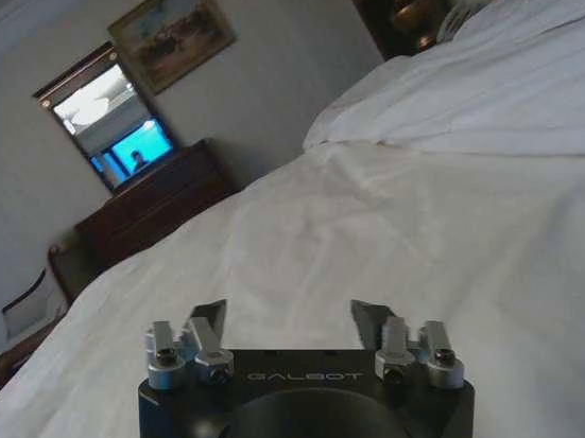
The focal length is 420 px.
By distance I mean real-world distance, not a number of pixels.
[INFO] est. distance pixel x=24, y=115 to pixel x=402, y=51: 302 cm
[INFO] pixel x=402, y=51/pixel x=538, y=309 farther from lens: Pixel x=402, y=51
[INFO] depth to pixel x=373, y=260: 48 cm
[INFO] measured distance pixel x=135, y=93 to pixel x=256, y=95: 97 cm
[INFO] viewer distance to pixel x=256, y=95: 339 cm
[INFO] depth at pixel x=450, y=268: 38 cm
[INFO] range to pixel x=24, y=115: 318 cm
